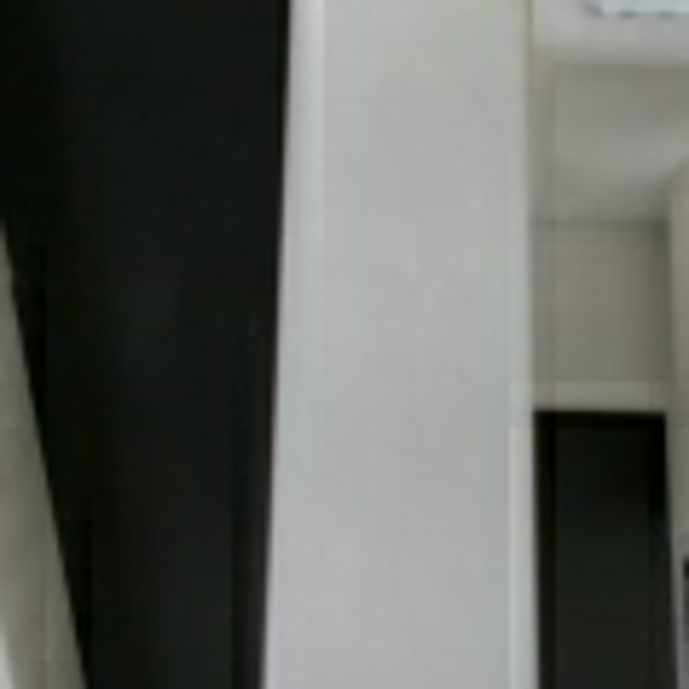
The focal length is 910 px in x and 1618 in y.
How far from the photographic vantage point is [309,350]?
0.112 meters

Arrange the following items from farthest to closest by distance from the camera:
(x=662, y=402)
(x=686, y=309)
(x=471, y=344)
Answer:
1. (x=662, y=402)
2. (x=686, y=309)
3. (x=471, y=344)

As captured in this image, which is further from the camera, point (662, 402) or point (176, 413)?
point (176, 413)

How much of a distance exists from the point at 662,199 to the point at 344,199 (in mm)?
113

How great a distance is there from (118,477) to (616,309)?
0.126 m

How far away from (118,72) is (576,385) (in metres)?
0.117

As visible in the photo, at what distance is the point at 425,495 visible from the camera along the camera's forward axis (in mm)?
108

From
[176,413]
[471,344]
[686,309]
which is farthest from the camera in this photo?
[176,413]

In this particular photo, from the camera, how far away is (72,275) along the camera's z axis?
234 millimetres

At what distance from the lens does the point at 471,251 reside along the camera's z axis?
112 millimetres

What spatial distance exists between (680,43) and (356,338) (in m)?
0.048

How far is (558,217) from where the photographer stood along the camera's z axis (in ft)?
0.696

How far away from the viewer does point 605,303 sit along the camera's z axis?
215mm

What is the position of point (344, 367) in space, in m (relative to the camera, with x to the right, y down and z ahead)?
(0.000, 0.002, 0.111)

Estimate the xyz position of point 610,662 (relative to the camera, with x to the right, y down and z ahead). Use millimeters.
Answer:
(69, 47, 230)

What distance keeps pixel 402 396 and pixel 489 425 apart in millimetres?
11

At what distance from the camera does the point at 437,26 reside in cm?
11.8

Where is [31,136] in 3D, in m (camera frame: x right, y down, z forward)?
(-0.073, -0.028, 0.230)

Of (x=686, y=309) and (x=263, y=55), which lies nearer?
(x=686, y=309)

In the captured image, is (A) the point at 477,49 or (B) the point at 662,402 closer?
(A) the point at 477,49

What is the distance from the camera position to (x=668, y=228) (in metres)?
0.205

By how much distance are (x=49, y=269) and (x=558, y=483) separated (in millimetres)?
128

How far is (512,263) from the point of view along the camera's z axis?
0.112 meters
